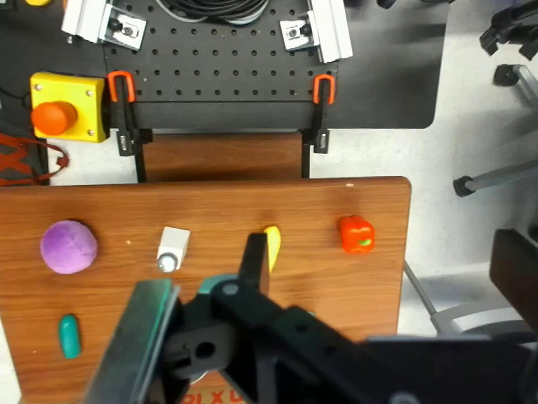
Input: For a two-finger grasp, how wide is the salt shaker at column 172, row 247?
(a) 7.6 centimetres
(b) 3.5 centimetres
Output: b
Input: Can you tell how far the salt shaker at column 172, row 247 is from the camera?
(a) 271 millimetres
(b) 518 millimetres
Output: b
